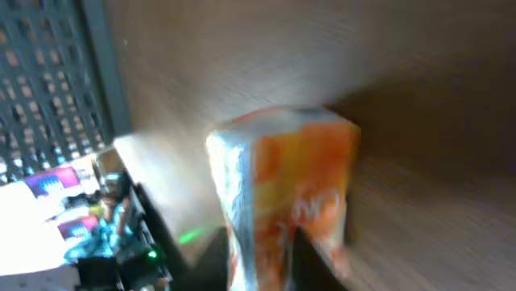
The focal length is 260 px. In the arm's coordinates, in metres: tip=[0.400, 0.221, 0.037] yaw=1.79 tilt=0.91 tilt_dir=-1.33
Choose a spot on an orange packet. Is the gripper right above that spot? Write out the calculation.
Orange packet: pixel (291, 186)
Where the gripper would land: (336, 193)
Error right in the image ≈ 0.006 m, ignoring height (the point only appears left of the landing spot because of the viewpoint)
Error up in the image ≈ 0.023 m
Image right, in the arm's axes = (cos(yaw), sin(yaw)) = (cos(1.79), sin(1.79)) = (-0.217, 0.976)
Image up, in the arm's axes = (-sin(yaw), cos(yaw)) = (-0.976, -0.217)
Move = error right × image right + error up × image up = 0.006 × (-0.217, 0.976) + 0.023 × (-0.976, -0.217) = (-0.024, 0.001) m
Target = tip + move = (0.400, 0.221) + (-0.024, 0.001) = (0.376, 0.222) m
Length of the move = √((-0.024)² + 0.001²) = 0.024 m
Lined up (within 0.02 m)? 0.024 ≥ 0.02, so no
